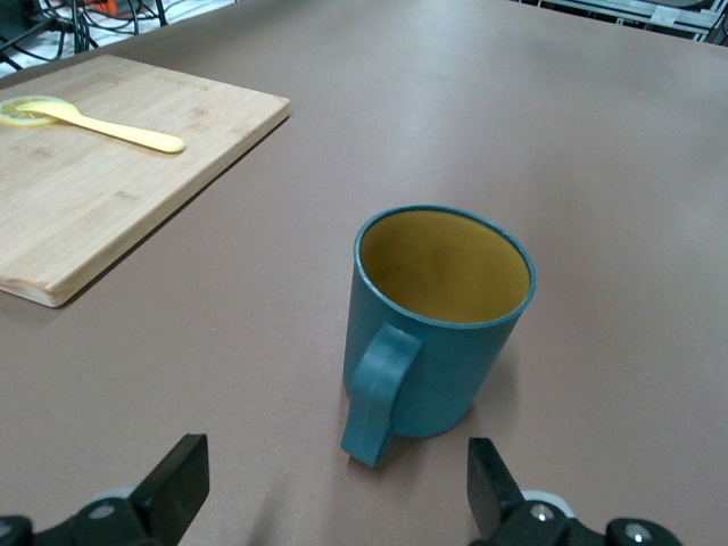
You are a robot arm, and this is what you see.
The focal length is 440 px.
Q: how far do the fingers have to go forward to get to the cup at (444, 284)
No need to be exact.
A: 9cm.
